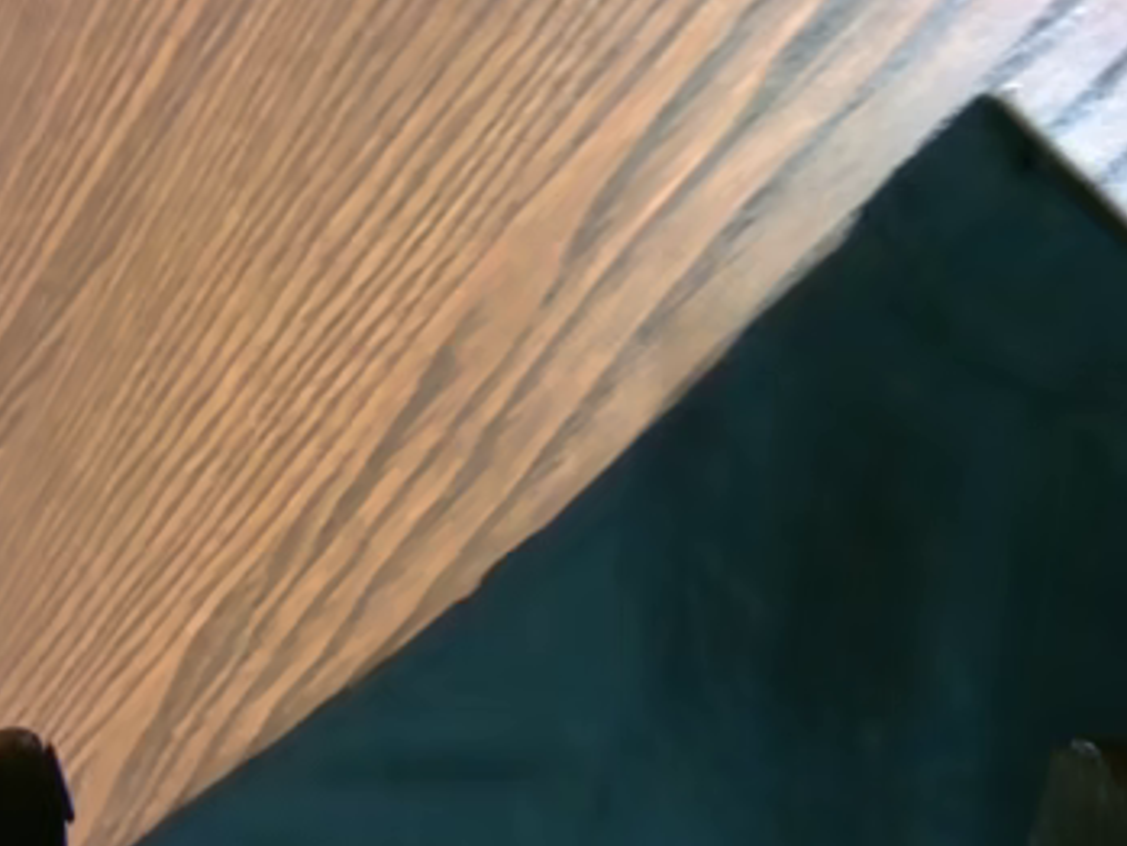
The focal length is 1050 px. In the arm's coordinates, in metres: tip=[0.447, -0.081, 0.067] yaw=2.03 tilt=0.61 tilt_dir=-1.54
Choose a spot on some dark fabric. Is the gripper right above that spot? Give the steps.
Dark fabric: pixel (992, 527)
Going straight down, the gripper lands at: (818, 559)
Gap right in the picture: about 0.025 m
Gap up in the picture: about 0.009 m
Picture right, in the arm's axes = (cos(yaw), sin(yaw)) = (cos(2.03), sin(2.03)) = (-0.443, 0.896)
Picture up, in the arm's axes = (-sin(yaw), cos(yaw)) = (-0.896, -0.443)
Move = gap right * picture right + gap up * picture up = 0.025 * (-0.443, 0.896) + 0.009 * (-0.896, -0.443) = (-0.019, 0.018) m
Goal = tip + move = (0.447, -0.081) + (-0.019, 0.018) = (0.428, -0.063) m
Distance to move = sqrt((-0.019)^2 + 0.018^2) = 0.026 m
Lined up (within 0.02 m)? 0.026 >= 0.02, so no
